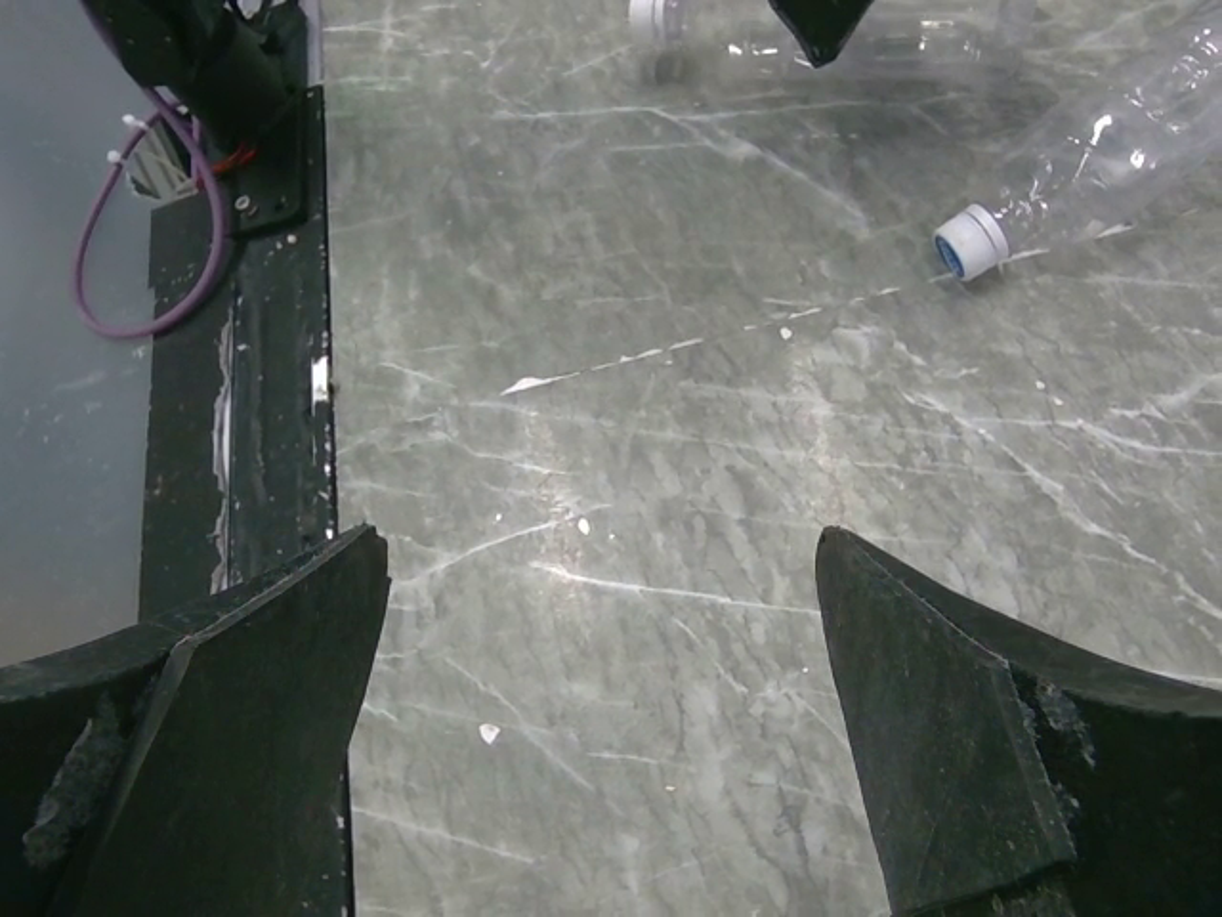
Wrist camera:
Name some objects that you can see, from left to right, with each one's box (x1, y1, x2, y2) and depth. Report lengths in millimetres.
1. clear plastic bottle: [630, 0, 1035, 84], 461 mm
2. clear plastic bottle: [934, 2, 1222, 281], 348 mm

